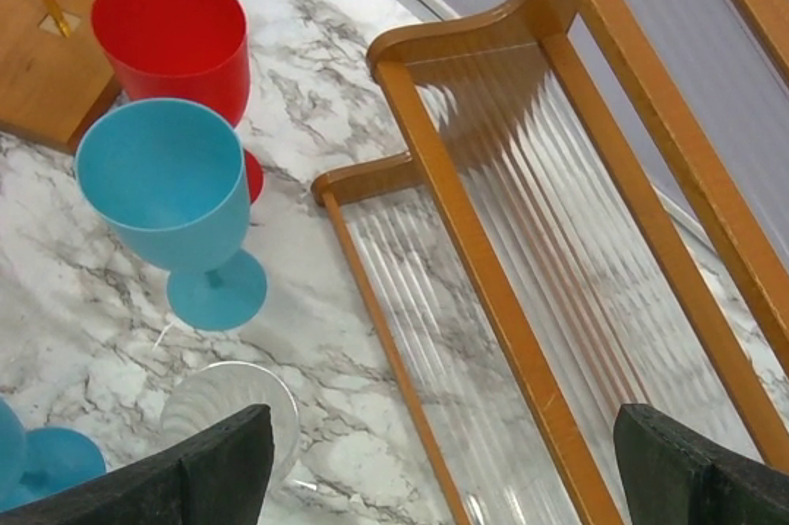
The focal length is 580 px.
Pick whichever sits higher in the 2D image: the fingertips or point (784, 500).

the fingertips

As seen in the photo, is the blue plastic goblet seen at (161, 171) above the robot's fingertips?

yes

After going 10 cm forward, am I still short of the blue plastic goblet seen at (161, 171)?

yes

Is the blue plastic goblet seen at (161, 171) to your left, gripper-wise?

yes

